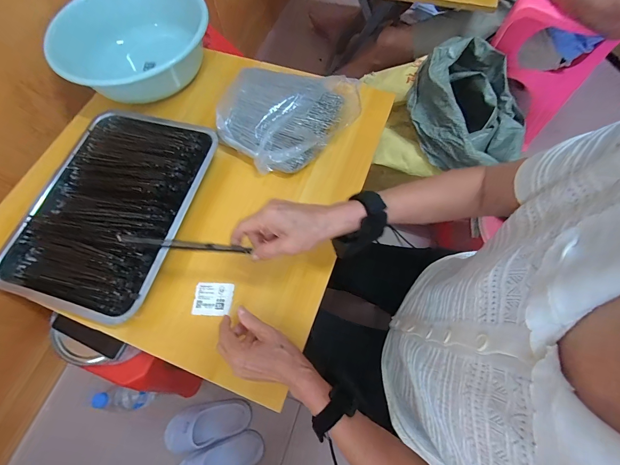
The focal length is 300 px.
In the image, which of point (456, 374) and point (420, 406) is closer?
point (456, 374)

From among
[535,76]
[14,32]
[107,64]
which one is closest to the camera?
[14,32]

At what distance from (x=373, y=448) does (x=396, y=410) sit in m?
0.131

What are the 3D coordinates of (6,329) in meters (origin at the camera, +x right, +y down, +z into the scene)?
(-0.722, 0.231, 0.722)

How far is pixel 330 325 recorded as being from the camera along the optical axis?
548mm

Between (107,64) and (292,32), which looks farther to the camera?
(292,32)

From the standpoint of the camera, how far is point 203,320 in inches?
17.85

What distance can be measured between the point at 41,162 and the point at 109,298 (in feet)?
1.206

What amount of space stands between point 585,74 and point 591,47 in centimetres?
11.3

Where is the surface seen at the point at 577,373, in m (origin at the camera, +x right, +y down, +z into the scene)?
(0.165, 0.087, 0.188)

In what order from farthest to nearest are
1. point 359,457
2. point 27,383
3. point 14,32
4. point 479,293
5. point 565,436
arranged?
1. point 27,383
2. point 14,32
3. point 359,457
4. point 479,293
5. point 565,436

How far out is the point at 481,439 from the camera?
23.2 centimetres

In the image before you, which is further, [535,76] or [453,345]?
[535,76]

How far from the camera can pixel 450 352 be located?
308mm

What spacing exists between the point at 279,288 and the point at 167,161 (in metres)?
0.274

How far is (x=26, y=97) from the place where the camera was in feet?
1.959

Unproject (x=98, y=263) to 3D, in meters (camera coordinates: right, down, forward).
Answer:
(-0.306, 0.045, 0.440)

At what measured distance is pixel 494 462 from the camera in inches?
8.54

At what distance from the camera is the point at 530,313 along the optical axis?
8.08 inches

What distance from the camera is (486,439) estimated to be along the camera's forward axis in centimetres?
22.7

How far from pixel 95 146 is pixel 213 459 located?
774 millimetres

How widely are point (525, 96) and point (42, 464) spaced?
1.764 meters

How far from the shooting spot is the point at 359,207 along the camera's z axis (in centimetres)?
35.1
